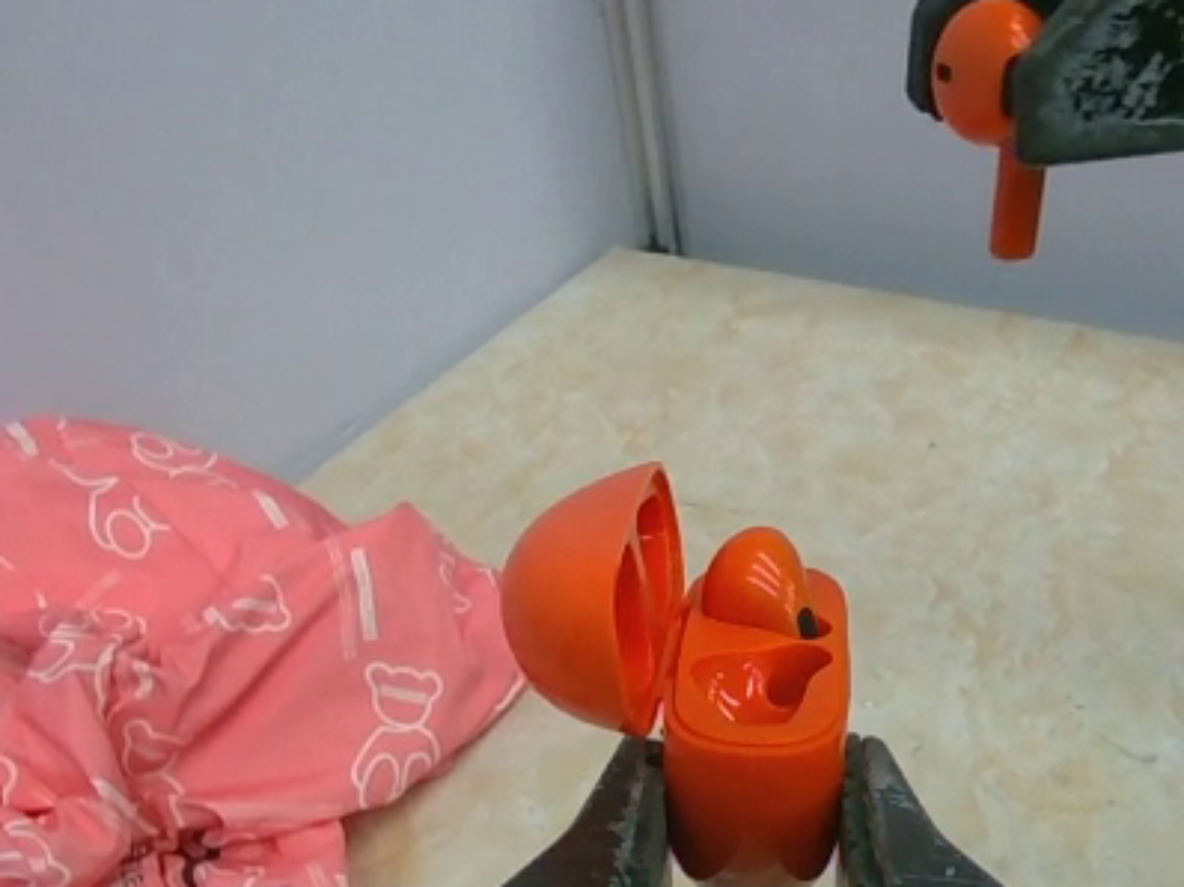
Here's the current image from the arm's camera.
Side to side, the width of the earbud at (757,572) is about 0.5 inches.
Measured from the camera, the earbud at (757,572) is 5.5 inches away.
